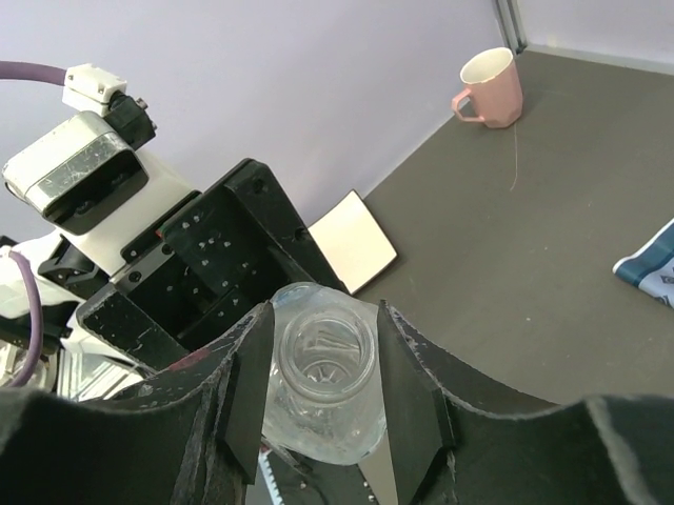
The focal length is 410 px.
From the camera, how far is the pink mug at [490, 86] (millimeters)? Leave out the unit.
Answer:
644
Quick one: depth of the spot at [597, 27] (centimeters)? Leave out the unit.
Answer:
68.4
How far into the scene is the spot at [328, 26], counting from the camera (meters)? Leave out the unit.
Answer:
0.680
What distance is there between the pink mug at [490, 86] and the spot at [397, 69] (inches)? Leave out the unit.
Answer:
7.9
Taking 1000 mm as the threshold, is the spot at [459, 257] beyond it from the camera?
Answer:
no
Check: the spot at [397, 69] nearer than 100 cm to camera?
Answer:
yes
